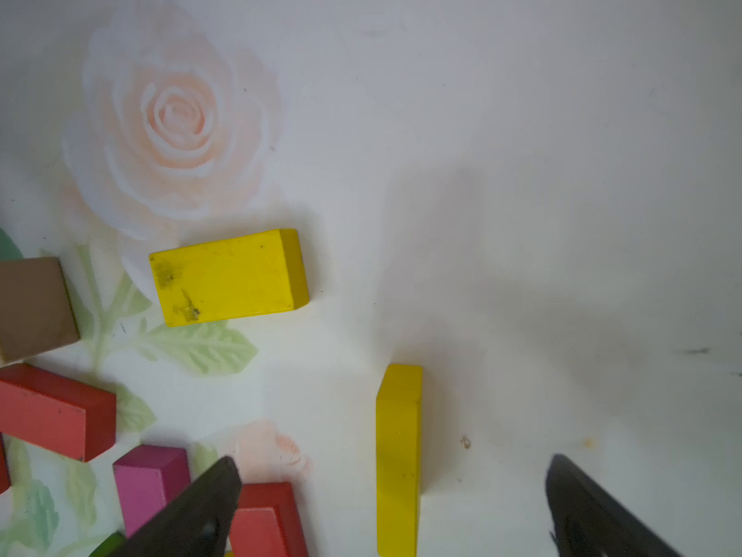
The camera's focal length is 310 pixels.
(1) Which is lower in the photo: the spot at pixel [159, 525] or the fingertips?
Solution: The spot at pixel [159, 525].
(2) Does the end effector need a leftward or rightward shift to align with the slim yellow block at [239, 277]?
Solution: Left.
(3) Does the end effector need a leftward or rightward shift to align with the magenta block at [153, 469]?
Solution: Left.
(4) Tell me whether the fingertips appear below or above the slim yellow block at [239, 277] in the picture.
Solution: Below.
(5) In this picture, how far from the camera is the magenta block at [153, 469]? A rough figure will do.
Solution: Around 15 centimetres.
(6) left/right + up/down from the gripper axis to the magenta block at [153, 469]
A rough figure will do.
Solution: Left by 12 centimetres, then down by 5 centimetres.
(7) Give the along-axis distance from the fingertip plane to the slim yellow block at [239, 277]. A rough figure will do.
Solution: Around 5 centimetres.
